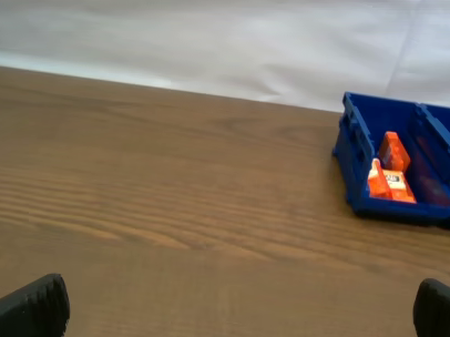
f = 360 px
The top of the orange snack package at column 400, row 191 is 2.4 centimetres above the table.
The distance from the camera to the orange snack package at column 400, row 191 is 39.5 centimetres.
